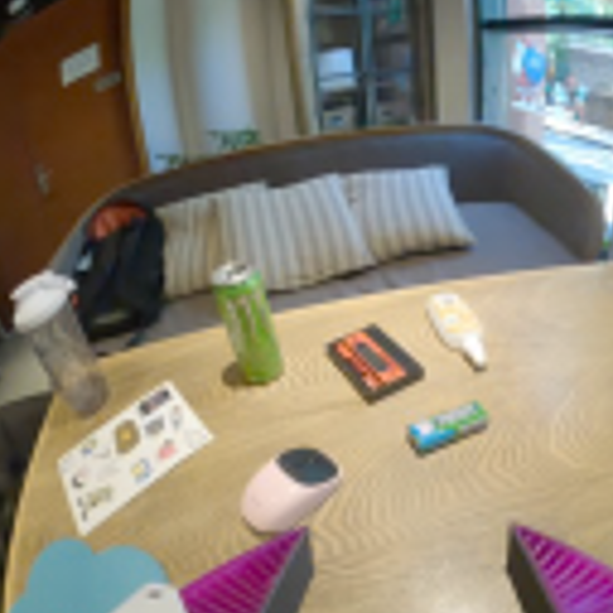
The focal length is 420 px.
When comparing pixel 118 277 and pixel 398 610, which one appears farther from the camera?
pixel 118 277

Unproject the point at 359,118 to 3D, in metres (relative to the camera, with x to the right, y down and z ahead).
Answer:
(0.273, -1.194, 2.464)

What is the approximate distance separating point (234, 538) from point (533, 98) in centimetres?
221.6

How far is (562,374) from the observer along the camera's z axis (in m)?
0.445

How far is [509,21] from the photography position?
5.307ft

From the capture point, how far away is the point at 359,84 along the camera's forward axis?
7.694 ft

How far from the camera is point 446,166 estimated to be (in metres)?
1.454

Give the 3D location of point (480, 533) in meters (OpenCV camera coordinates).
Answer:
(0.147, 0.199, 0.309)

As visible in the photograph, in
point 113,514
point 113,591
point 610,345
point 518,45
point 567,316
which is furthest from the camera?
point 518,45

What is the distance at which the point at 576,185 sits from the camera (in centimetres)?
106.6

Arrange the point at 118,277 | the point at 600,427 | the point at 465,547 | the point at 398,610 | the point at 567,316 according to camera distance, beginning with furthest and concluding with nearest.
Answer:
the point at 118,277 → the point at 567,316 → the point at 600,427 → the point at 465,547 → the point at 398,610

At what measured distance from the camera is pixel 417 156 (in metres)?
1.459

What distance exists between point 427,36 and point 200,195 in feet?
6.066

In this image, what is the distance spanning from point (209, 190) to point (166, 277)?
15.20 inches

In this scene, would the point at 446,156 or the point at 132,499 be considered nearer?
the point at 132,499

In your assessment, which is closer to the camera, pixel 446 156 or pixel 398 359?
pixel 398 359

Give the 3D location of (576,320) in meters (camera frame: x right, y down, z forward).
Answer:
(0.389, 0.010, 0.526)

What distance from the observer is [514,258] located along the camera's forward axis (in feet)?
3.658

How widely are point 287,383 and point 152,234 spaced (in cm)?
110.6

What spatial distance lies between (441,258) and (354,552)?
3.270 feet

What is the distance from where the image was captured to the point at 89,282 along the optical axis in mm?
1289

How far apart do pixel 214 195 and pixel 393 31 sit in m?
1.928

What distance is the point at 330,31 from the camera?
7.135ft
